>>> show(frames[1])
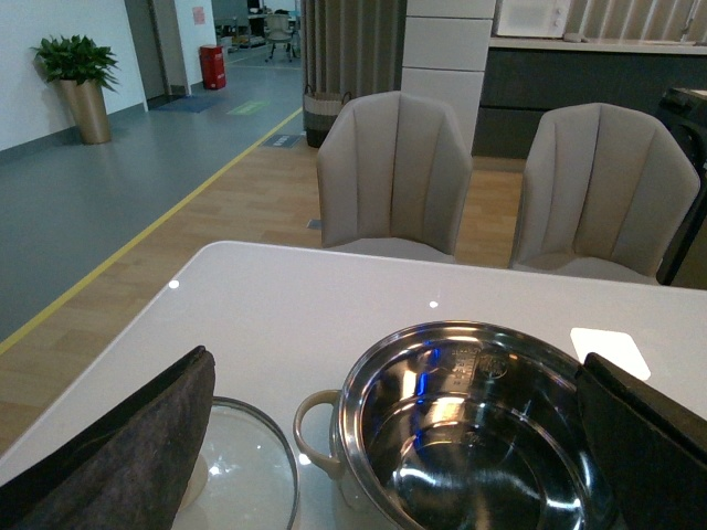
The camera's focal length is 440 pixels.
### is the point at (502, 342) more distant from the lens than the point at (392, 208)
No.

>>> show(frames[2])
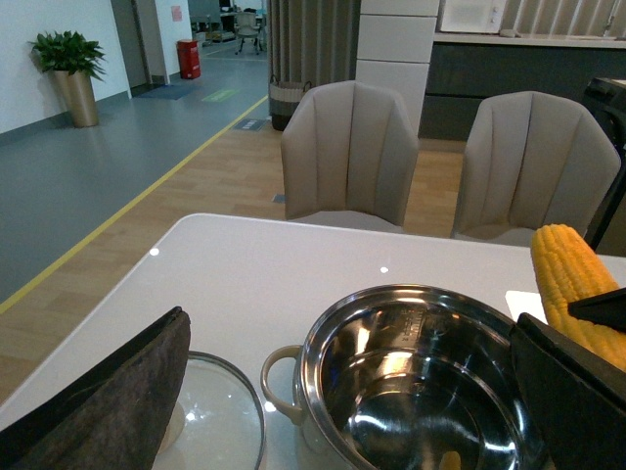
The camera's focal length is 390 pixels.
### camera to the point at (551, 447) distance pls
It's 8.5cm away.

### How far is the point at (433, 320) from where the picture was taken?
The point at (433, 320) sits about 43.0cm away.

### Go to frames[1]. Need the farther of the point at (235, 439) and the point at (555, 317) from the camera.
The point at (555, 317).

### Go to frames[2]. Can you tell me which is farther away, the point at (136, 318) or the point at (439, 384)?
The more distant is the point at (136, 318).

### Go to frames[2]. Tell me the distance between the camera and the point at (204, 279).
The camera is 68.5cm from the point at (204, 279).

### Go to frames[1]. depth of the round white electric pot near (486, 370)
Maybe 43.3cm.

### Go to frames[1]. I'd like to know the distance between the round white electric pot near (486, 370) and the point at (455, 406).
Close to 4.8cm.

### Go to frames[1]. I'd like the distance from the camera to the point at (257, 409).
Maybe 51.2cm.

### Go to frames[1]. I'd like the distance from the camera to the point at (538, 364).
The camera is 41.4cm from the point at (538, 364).

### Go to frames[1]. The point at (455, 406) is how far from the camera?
Close to 44.0cm.

